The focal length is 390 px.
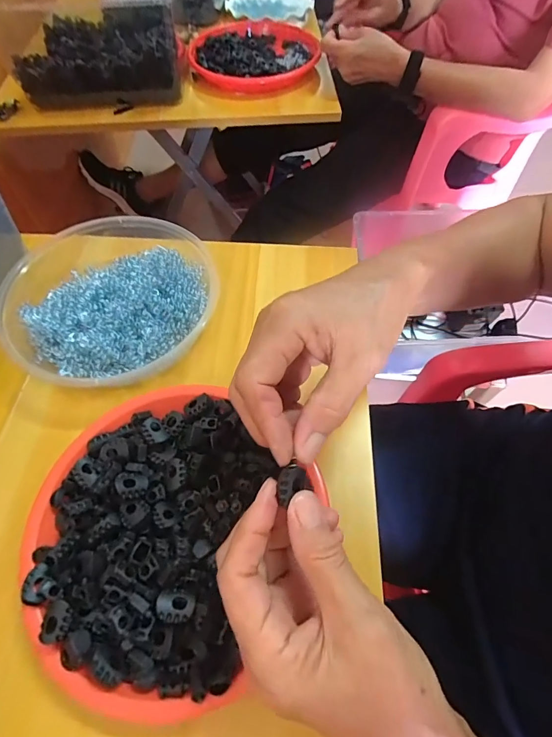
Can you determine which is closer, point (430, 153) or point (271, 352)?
point (271, 352)

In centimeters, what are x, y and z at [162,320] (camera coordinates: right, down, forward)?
(-10.2, -4.4, 34.9)

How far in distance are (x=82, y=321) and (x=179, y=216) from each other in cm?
91.8

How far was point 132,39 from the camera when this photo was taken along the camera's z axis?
0.680 meters

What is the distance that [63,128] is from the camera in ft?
2.068

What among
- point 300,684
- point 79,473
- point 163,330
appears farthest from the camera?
point 163,330

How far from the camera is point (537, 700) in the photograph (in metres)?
0.294

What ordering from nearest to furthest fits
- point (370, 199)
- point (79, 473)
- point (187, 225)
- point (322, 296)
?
1. point (322, 296)
2. point (79, 473)
3. point (370, 199)
4. point (187, 225)

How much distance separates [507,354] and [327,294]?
11.56 inches

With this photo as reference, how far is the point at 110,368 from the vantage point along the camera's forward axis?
0.330 metres

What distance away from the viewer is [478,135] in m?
0.687

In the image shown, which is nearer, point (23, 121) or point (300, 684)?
point (300, 684)

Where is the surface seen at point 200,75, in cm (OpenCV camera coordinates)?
(-13.3, -51.9, 67.0)

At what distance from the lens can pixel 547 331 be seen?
1.934 feet

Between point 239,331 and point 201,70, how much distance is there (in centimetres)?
55.8

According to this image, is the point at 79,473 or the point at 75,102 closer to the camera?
the point at 79,473

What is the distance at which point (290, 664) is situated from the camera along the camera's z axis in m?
0.165

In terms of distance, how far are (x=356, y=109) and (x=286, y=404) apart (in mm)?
658

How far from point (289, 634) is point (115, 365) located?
24.2cm

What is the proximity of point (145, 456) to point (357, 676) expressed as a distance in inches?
7.04

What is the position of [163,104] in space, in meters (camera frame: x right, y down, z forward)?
(-0.190, -0.444, 0.640)

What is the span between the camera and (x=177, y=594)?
0.231 metres

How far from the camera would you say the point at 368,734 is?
0.164m
